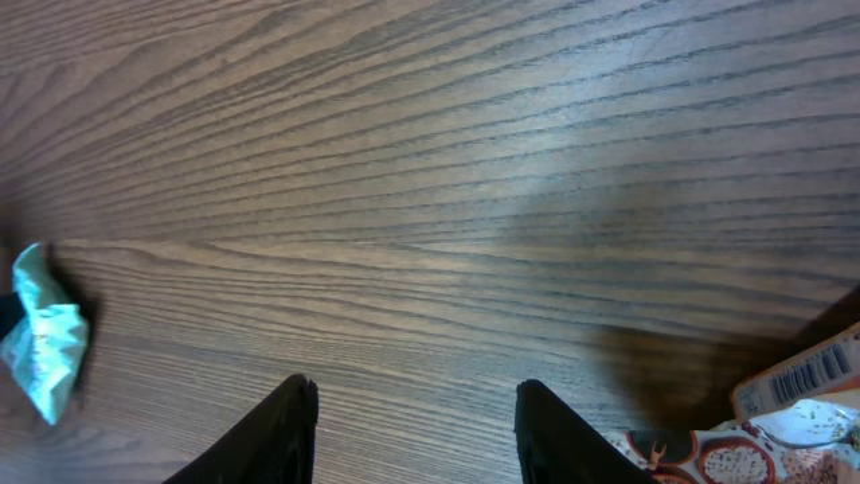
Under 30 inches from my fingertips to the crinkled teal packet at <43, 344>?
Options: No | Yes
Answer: Yes
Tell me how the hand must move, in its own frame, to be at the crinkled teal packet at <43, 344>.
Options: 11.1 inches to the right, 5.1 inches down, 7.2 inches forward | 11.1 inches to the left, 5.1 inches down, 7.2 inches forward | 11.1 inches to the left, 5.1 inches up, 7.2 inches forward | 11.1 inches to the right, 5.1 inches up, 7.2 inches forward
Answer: 11.1 inches to the left, 5.1 inches down, 7.2 inches forward
